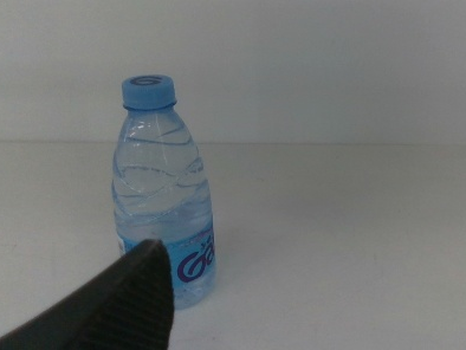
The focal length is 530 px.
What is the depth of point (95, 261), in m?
0.43
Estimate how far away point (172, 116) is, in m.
0.34
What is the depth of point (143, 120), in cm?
33.6
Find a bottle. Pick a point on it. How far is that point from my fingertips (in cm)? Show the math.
Where the fingertips would meet: pixel (332, 284), depth ≈ 11.9 cm
Bottle: pixel (161, 189), depth ≈ 34.4 cm
Ahead = object depth − fingertip depth = 34.4 − 11.9 = 22.5 cm
Right of the fingertips ≈ -9.6 cm
Down from the fingertips ≈ 0.0 cm
Straight-line distance = √(ahead² + right² + down²) = √(22.5² + (-9.6)² + 0.0²) = 24.5 cm
